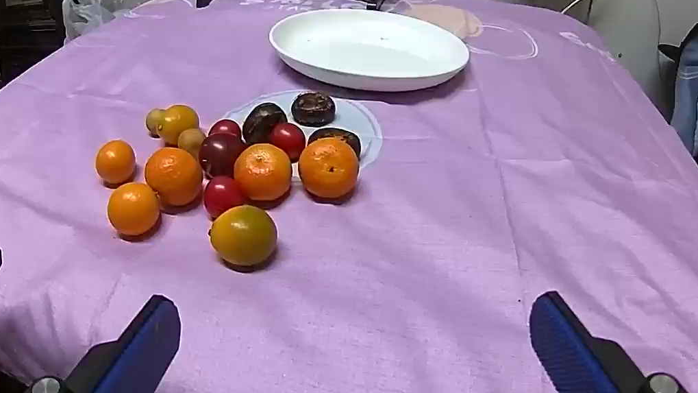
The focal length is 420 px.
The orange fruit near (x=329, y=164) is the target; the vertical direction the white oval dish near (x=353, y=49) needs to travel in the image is down.
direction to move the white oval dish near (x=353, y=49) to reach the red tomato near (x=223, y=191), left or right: left
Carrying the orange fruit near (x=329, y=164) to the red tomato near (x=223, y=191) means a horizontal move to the left in the frame.
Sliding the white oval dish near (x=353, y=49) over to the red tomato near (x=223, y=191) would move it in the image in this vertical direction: down.
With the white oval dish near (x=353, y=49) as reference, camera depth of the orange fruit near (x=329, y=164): closer.
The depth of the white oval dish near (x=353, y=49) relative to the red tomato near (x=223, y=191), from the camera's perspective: farther.
